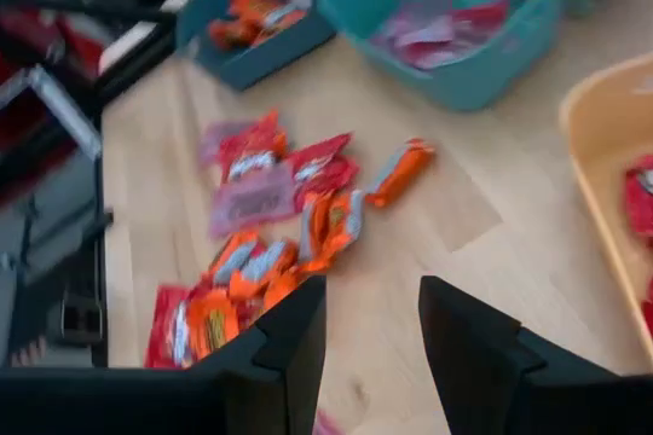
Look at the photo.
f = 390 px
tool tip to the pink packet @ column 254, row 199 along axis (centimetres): 30
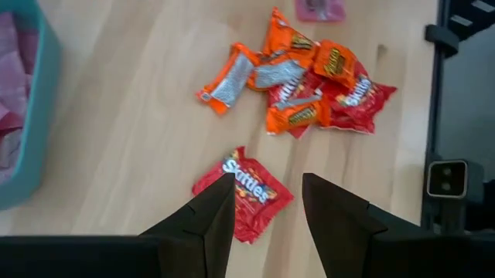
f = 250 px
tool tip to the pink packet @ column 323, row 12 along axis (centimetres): 28
